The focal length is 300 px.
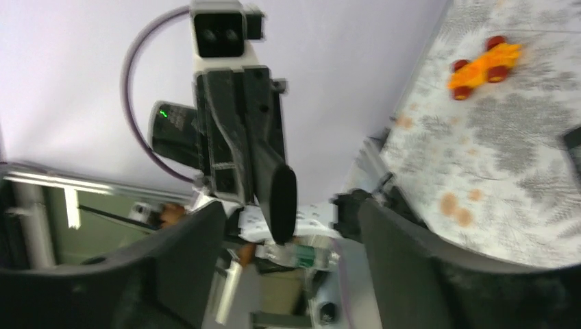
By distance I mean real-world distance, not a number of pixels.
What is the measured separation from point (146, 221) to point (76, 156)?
0.251 metres

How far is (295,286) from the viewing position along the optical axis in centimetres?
341.9

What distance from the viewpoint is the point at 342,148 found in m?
0.835

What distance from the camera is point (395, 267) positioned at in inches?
3.84

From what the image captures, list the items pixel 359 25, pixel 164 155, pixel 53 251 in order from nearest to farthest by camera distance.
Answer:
pixel 164 155
pixel 359 25
pixel 53 251

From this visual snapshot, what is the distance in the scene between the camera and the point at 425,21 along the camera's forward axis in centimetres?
66.9

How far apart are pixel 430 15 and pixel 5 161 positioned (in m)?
1.128

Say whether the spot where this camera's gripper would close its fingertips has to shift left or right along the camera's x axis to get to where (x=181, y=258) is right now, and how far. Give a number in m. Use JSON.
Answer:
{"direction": "left", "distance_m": 0.035}

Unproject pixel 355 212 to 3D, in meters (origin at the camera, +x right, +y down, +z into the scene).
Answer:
(0.108, 0.078, 0.513)

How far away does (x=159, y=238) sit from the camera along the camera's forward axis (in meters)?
0.092

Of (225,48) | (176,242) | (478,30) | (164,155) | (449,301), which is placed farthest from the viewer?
(478,30)

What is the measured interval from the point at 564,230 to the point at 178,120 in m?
0.422

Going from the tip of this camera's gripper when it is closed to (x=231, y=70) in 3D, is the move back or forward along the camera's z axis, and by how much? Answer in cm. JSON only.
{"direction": "forward", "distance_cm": 8.6}

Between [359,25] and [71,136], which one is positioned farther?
[71,136]

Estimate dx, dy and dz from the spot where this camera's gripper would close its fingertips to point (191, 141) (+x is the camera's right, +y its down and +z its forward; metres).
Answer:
(-0.105, -0.046, 0.157)

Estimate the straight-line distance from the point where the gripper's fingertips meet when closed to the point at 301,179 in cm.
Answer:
73.6

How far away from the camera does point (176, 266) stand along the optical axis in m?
0.089

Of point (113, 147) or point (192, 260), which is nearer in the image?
point (192, 260)

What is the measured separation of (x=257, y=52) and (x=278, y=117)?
1.573 ft

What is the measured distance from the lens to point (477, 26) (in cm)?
48.7

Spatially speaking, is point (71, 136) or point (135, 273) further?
point (71, 136)

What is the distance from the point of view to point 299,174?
874mm

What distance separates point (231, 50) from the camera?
25.9cm

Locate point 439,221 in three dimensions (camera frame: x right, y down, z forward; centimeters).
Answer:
(24.4, 8.9, 49.1)

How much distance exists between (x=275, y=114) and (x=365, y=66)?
1.752 feet

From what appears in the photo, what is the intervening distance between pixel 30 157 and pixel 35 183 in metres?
0.068

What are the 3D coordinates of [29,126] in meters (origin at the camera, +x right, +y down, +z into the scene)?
(-0.658, -0.103, 0.732)
